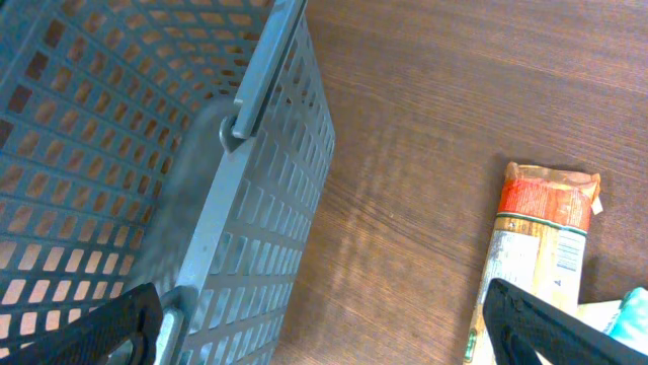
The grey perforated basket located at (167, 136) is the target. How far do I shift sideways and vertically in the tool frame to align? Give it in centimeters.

21.8 centimeters left; 6.8 centimeters down

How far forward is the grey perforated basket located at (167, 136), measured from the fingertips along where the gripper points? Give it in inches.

14.3 inches

